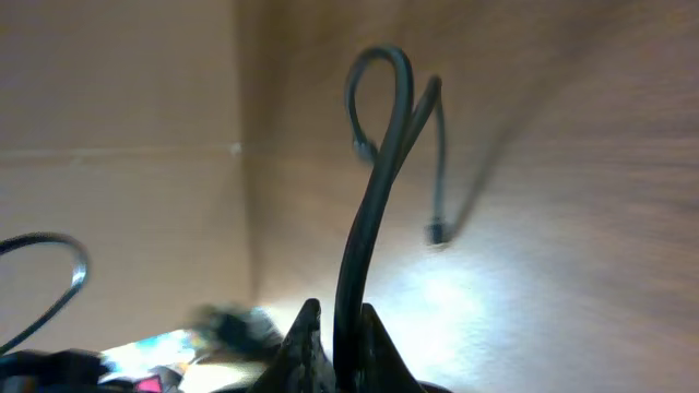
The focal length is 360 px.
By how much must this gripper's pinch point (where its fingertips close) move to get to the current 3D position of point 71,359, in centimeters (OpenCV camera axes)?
(-13.8, 4.8, 8.2)

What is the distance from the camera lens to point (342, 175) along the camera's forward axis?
457 millimetres

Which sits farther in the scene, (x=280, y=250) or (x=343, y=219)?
(x=280, y=250)

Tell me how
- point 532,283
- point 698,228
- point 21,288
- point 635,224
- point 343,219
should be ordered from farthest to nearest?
point 21,288 > point 343,219 > point 532,283 > point 635,224 > point 698,228

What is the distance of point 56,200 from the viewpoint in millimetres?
644

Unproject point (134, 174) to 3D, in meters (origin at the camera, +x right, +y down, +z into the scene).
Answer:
(-0.424, -0.042, 0.705)

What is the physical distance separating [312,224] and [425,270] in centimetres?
24.8

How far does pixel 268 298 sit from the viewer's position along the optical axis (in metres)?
0.803

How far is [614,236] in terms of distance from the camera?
0.201m

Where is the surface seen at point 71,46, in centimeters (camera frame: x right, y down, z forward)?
(-49.0, -26.5, 62.6)

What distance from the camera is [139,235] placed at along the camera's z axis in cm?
72.4

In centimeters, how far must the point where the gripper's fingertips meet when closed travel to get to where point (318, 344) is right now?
2.6

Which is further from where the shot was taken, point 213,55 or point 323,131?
point 213,55

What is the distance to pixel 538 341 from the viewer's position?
0.248m

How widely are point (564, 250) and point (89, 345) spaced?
33.72 inches

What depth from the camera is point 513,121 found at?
0.807 ft

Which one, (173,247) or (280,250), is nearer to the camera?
(280,250)

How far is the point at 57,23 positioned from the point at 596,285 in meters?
0.842

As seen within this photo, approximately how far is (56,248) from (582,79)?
83.6 centimetres

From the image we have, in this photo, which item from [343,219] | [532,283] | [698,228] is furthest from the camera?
[343,219]

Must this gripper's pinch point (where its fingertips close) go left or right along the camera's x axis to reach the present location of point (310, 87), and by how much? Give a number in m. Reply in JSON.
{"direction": "left", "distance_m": 0.051}

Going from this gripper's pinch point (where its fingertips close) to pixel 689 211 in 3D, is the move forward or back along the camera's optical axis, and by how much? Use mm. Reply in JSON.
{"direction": "forward", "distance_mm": 78}

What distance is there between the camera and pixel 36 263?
64.7 cm

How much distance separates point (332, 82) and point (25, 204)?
0.599m

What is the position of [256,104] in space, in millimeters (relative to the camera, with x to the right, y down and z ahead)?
(-184, -185, 722)

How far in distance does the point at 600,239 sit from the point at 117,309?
0.834 m

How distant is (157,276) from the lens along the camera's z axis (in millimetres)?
755
